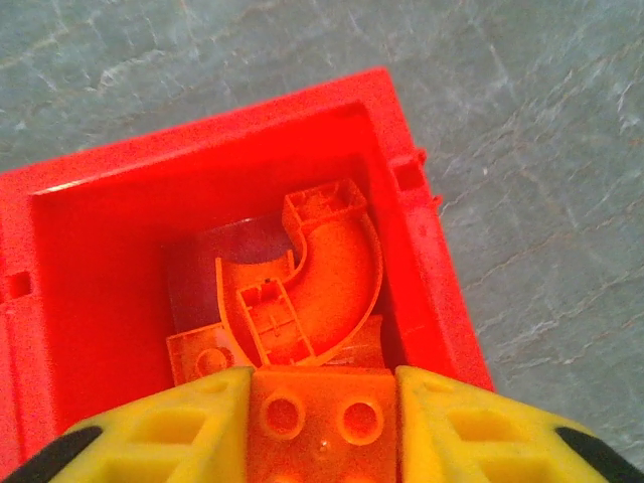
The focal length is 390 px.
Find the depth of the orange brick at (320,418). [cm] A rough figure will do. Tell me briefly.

Looks like 8cm.

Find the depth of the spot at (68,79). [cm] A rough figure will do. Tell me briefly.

Looks like 21cm.

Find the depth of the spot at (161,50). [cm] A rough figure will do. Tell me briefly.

Looks like 21cm.

